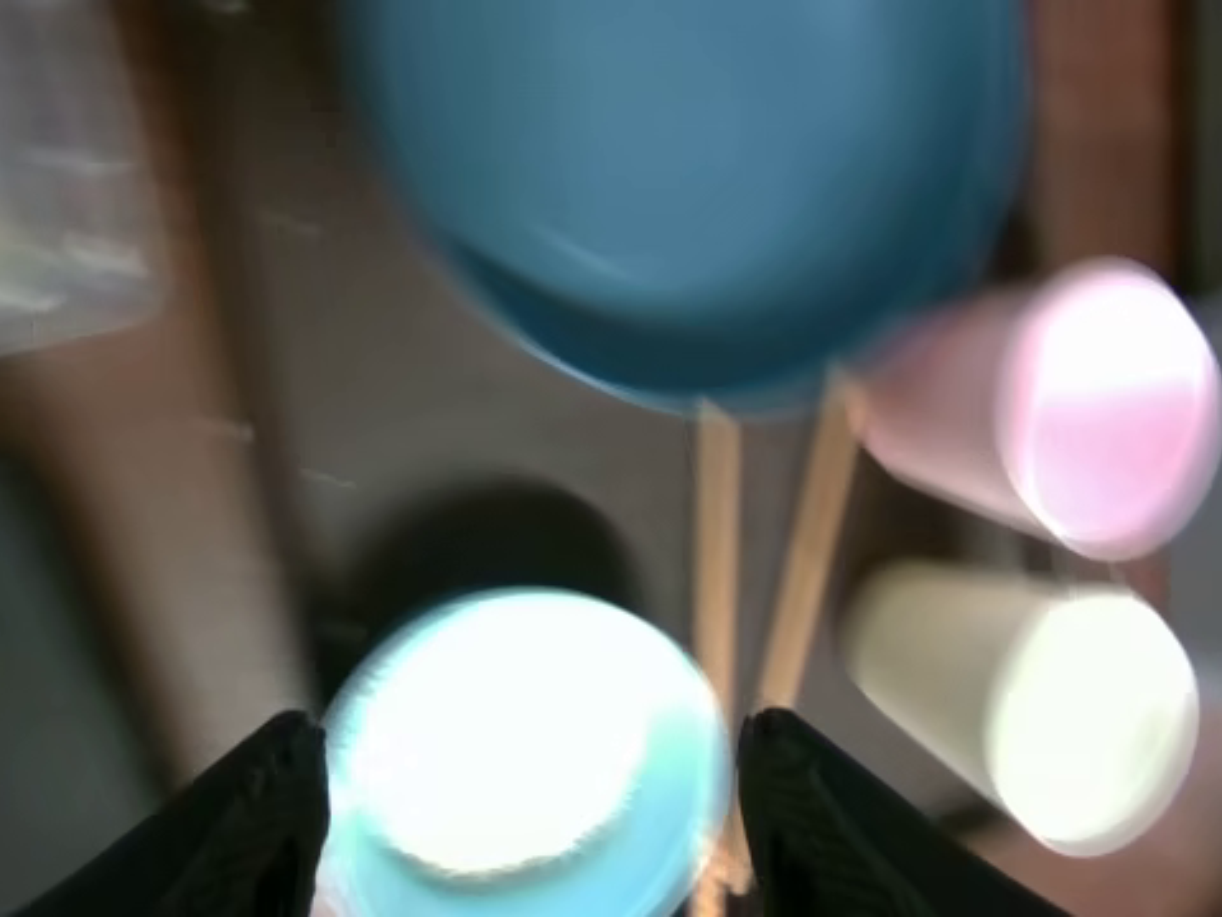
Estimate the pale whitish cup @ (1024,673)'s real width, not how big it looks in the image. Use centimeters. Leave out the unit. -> 7.4
